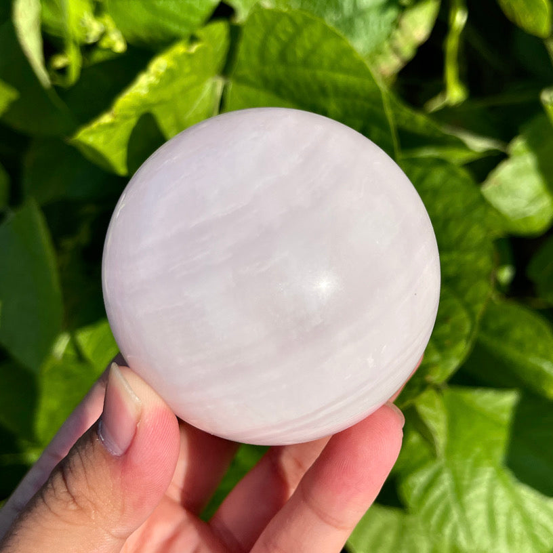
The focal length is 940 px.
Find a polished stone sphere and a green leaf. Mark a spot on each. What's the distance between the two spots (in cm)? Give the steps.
Polished stone sphere: at (270, 276), depth ~ 18.9 cm
Green leaf: at (457, 264), depth ~ 25.8 cm
Offset across the image ~ 5.1 cm
Depth offset = 25.8 - 18.9 = 6.9 cm
Distance = sqrt(offset across the image**2 + depth offset**2) = sqrt(5.1**2 + 6.9**2) = 8.6 cm
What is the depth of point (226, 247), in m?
0.19
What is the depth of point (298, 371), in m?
0.19
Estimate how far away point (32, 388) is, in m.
0.30
